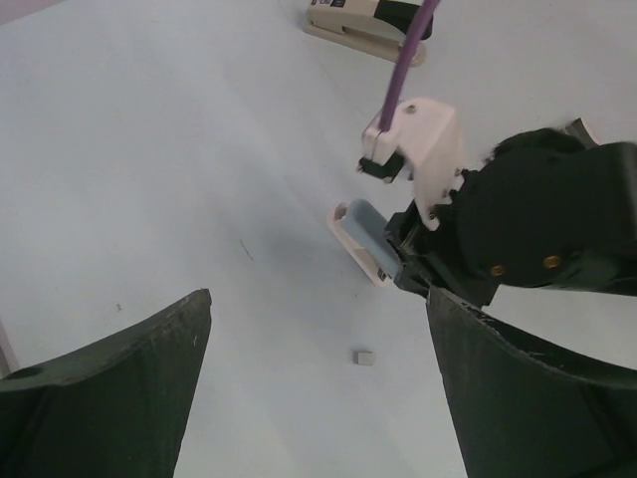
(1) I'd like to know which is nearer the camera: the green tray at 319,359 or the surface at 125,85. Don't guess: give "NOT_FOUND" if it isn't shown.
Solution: NOT_FOUND
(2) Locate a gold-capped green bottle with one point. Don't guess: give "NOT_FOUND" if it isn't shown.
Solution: NOT_FOUND
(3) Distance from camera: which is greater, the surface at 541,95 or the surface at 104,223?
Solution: The surface at 541,95
